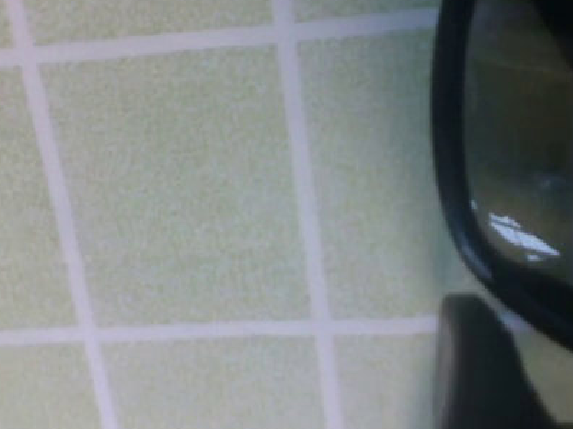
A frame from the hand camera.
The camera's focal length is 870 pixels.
Relative to the camera, the spot at pixel 478,357 sits at a depth of 9.7 cm.
The camera is separated from the spot at pixel 208,242 by 15.7 cm.
Looking at the spot at pixel 5,303 and the spot at pixel 485,66, what sits nearer the lens is the spot at pixel 485,66.
Looking at the spot at pixel 490,386 and the spot at pixel 285,375, the one further back is the spot at pixel 285,375.
By my estimate, the spot at pixel 225,317 is 16.1 cm from the camera.
